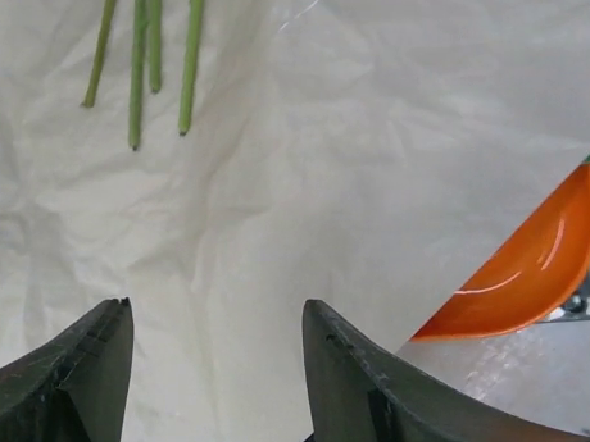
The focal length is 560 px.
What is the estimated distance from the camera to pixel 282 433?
0.804 ft

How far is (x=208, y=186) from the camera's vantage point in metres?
0.26

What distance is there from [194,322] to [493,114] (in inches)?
6.20

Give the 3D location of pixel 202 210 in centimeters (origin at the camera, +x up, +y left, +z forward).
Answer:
(0.5, 4.5, 26.5)

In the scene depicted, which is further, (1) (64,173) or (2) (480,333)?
(1) (64,173)

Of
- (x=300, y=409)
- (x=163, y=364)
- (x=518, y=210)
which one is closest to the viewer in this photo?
(x=518, y=210)

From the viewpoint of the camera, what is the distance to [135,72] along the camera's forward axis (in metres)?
0.28

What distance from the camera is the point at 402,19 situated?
8.93 inches

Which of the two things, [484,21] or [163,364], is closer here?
[484,21]

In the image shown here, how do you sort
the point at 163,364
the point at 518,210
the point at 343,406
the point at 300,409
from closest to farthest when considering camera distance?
the point at 343,406 < the point at 518,210 < the point at 300,409 < the point at 163,364

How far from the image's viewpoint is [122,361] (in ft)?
0.42

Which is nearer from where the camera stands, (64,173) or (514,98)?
(514,98)

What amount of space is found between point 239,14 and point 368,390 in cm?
21.5

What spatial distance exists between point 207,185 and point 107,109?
7.2 cm

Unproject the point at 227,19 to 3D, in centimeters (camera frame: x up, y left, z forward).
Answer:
(9.6, 3.3, 26.5)

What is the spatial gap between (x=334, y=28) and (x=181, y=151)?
9.5 cm

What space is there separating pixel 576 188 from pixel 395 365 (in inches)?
6.23

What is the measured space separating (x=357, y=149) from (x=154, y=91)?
11.4cm

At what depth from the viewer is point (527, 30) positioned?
0.22m

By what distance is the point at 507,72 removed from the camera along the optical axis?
0.721ft

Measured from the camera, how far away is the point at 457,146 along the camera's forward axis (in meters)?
0.22

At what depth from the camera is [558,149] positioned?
8.45 inches

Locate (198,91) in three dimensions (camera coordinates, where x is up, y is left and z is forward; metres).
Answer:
(0.064, 0.048, 0.272)
